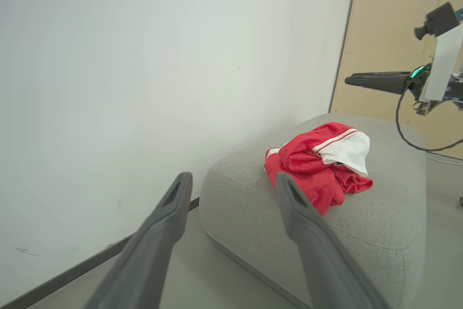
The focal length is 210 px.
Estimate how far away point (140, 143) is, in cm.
71.8
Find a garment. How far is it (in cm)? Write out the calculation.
Position in the image: (322, 157)
Endpoints: (306, 132), (341, 204)
Span in the image = √((341 - 306)² + (204 - 132)²) = 80 px
True span ≈ 17.2 cm
Distance from the camera = focal length × true span / span in the image = 210 × 17.2 / 80 = 45.1 cm
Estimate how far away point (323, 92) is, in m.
1.75
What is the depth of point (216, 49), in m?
0.82
